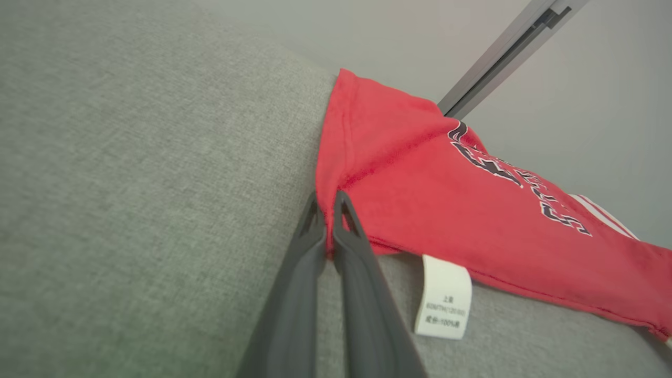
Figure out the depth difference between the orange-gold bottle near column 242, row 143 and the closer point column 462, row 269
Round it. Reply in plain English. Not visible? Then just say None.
None
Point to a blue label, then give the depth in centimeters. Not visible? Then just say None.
None
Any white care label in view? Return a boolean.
True
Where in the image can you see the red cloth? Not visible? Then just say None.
column 446, row 199
